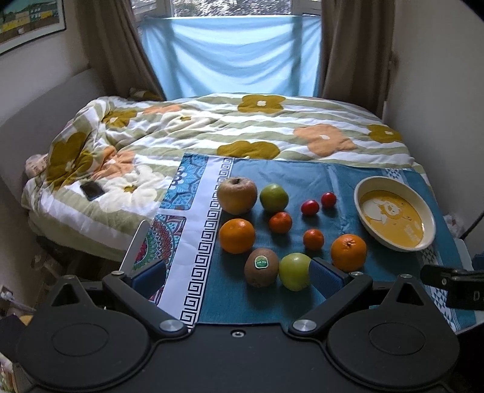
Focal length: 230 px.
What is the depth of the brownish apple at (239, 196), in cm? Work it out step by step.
Actual span ≈ 7.1 cm
Edge pixels: (217, 196), (257, 196)
Apparent span = 257 − 217 = 40 px
Depth = focal length × actual span / apparent span = 230 × 7.1 / 40 = 40.8 cm
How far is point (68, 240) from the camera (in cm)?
72.9
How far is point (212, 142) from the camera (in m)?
0.979
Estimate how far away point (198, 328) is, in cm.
6.2
